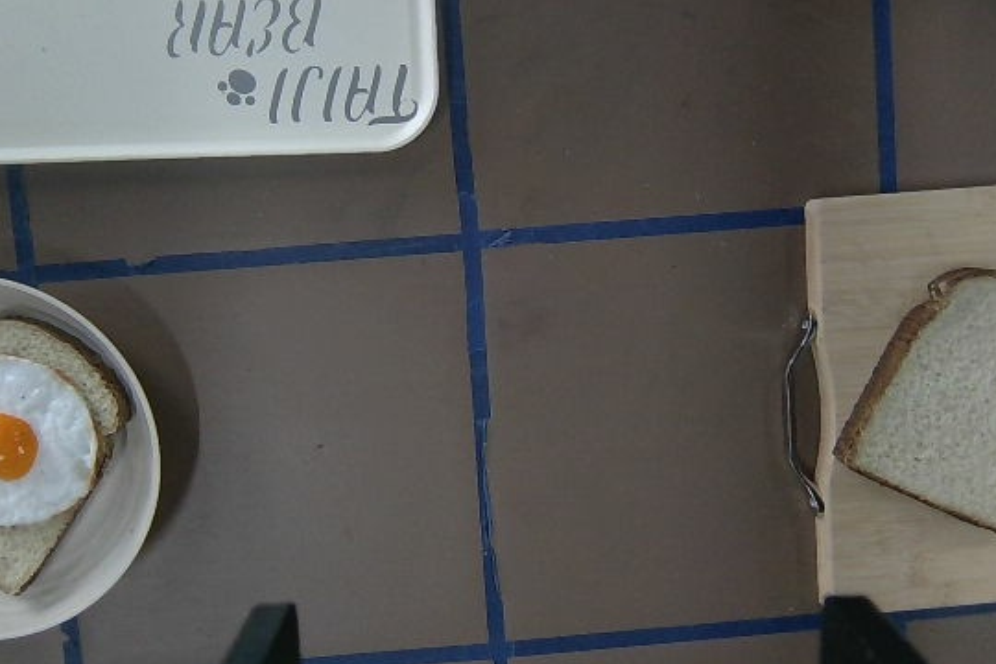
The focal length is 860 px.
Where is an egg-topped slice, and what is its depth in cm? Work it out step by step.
Location: (13, 439)
Opposite edges: (12, 356), (12, 524)
Span in pixels = 524 − 356 = 168 px
Actual span ≈ 9.0 cm
Depth = focal length × actual span / span in pixels = 860 × 9.0 / 168 = 46.1 cm
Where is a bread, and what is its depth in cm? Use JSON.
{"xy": [963, 406], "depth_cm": 46.6}
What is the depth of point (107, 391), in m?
0.460
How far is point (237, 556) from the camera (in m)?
0.489
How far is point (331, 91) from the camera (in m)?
0.464
